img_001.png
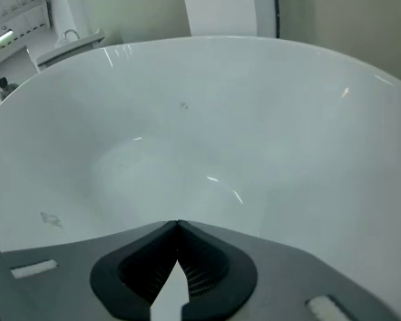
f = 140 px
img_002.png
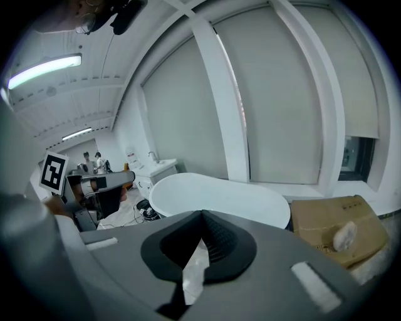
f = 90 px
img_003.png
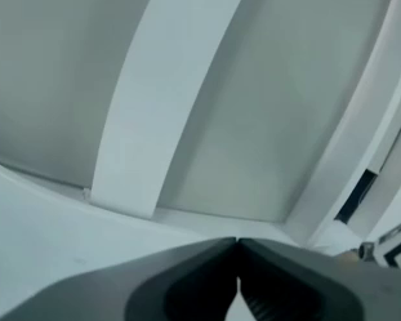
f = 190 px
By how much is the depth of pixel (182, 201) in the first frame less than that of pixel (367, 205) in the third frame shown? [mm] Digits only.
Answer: 895
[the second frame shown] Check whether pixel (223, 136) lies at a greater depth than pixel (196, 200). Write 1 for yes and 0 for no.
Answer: 0
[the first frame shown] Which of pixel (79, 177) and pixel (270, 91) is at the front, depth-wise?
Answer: pixel (270, 91)
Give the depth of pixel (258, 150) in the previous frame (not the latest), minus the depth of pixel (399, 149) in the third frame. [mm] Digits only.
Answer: -215
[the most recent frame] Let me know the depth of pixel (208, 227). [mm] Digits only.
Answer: 907
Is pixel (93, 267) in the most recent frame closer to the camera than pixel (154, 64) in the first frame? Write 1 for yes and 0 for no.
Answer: 0
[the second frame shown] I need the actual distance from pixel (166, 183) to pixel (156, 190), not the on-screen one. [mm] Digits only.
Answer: 179
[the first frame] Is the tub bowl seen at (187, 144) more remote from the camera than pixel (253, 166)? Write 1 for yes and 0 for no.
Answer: 1
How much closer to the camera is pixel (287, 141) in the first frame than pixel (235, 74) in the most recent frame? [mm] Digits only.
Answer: 401
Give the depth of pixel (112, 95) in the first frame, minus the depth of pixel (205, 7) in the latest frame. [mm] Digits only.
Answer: 186
